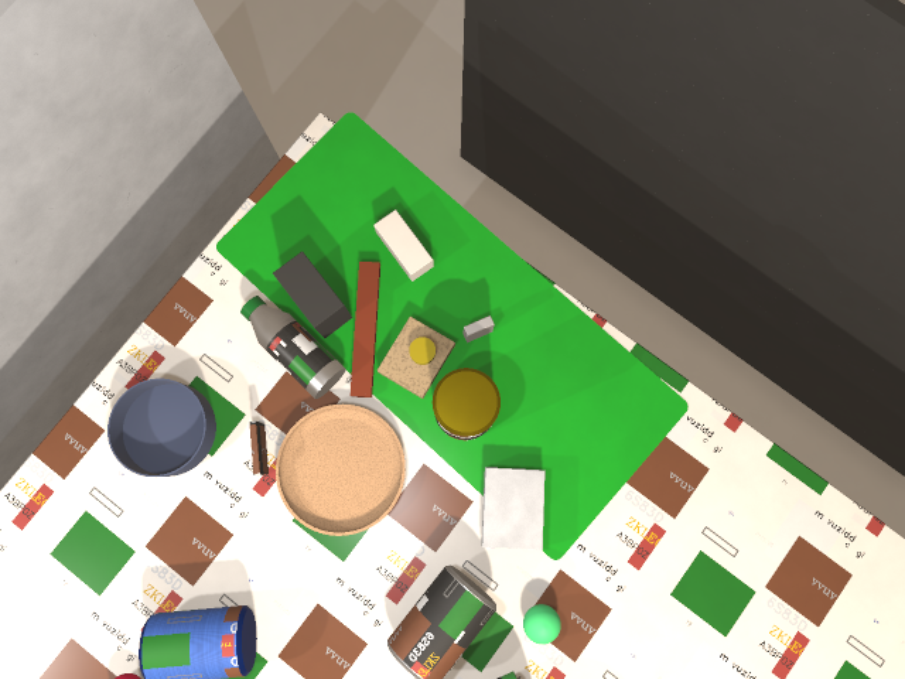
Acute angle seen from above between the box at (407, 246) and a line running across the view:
54°
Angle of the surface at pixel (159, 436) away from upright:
90°
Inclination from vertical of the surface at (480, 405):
90°
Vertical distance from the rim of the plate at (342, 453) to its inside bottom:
1.5 cm
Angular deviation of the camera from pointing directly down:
10°
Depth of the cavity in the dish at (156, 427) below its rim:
3.7 cm
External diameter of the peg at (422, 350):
3.2 cm
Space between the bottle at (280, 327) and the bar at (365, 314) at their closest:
0.7 cm
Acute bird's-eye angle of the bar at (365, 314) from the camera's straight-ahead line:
2°
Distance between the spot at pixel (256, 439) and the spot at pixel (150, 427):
14.4 cm
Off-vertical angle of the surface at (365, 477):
90°
